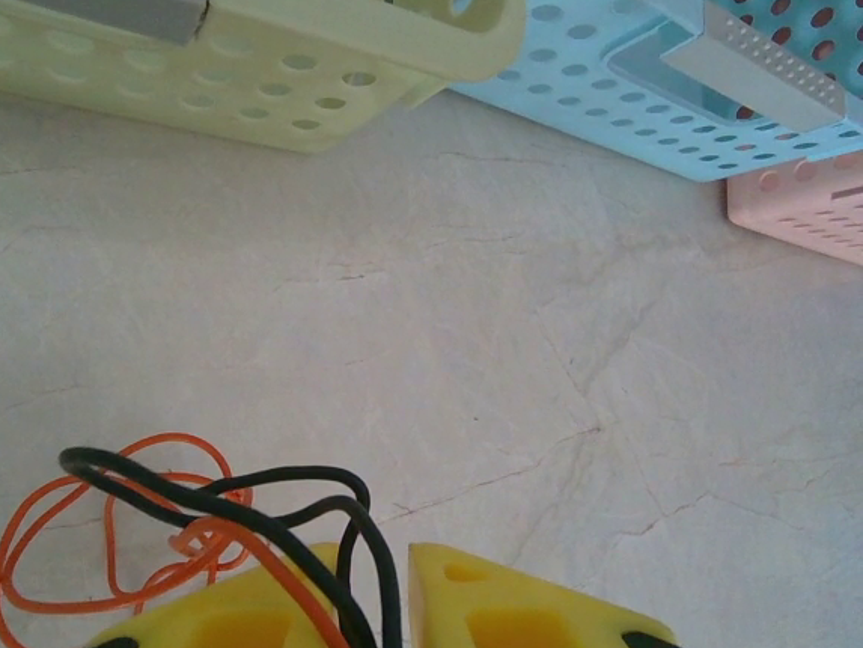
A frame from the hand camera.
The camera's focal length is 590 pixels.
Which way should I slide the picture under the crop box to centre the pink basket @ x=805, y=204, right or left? left
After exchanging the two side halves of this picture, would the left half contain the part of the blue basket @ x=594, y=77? yes
